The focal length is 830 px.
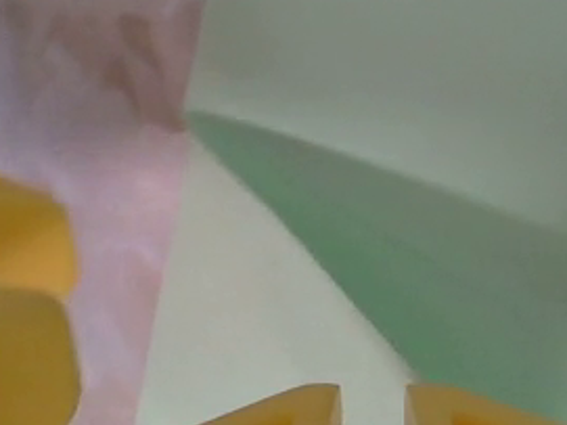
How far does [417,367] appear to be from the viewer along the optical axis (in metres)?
0.13

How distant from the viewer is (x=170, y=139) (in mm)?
156

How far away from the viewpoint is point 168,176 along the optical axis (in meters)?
0.16

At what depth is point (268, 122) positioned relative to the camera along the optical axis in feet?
0.46

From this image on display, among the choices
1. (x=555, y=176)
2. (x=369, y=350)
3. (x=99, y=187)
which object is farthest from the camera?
(x=99, y=187)

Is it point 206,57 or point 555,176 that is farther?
point 206,57

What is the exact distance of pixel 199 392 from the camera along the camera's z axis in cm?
16.7

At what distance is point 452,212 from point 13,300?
62 millimetres

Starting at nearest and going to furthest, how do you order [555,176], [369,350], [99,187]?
[555,176] < [369,350] < [99,187]

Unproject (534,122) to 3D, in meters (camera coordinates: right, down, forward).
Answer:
(0.035, -0.012, 0.112)

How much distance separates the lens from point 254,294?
0.498 feet

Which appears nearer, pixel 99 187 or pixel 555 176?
pixel 555 176

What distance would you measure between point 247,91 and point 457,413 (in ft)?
0.25

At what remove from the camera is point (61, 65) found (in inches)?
6.67

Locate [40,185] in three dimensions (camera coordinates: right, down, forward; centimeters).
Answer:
(-5.1, -0.6, 18.2)

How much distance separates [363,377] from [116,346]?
0.199 ft

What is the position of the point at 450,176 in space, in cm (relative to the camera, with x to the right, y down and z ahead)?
(2.5, -0.5, 12.2)

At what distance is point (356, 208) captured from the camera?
0.439ft

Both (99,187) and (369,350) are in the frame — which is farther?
(99,187)

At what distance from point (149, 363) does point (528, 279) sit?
86 millimetres

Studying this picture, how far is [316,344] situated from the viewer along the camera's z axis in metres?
0.15

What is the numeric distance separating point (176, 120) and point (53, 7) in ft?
0.12
